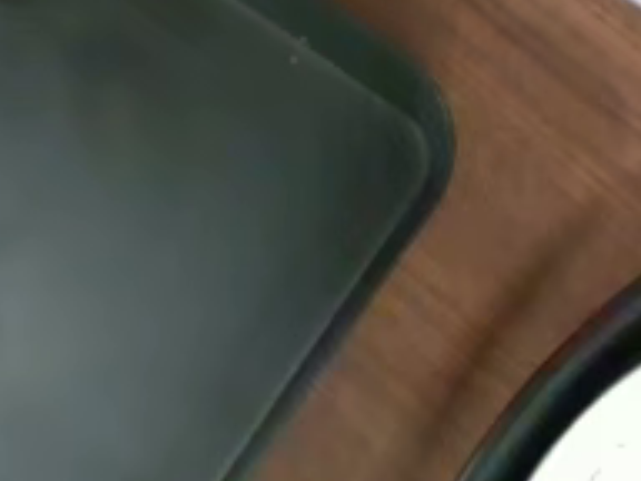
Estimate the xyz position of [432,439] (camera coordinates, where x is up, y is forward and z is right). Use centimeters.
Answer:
(-5.3, 29.3, 3.1)

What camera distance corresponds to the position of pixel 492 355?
0.954 ft

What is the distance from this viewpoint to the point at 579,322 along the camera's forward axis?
0.939 feet

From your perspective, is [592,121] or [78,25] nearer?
[592,121]

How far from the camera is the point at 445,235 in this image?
0.29 meters

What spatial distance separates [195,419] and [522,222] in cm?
10.1

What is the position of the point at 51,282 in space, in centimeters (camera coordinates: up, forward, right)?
(-1.1, 31.3, -7.0)

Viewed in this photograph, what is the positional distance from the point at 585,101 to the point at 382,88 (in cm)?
5.5

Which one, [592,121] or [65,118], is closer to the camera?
[592,121]

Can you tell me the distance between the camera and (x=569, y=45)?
28.9cm

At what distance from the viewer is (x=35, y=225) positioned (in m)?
0.32

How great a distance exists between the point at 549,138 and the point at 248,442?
0.374 feet

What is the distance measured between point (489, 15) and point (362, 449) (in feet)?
0.40

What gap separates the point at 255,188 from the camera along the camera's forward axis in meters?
0.30

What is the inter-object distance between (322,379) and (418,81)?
84 millimetres

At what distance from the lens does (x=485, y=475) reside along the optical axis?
0.906 ft

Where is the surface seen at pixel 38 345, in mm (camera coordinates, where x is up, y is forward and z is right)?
(-27, 314, -73)

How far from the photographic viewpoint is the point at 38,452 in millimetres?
313

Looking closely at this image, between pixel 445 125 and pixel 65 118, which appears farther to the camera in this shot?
pixel 65 118

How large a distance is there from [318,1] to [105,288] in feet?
0.32

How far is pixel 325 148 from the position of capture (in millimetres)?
300
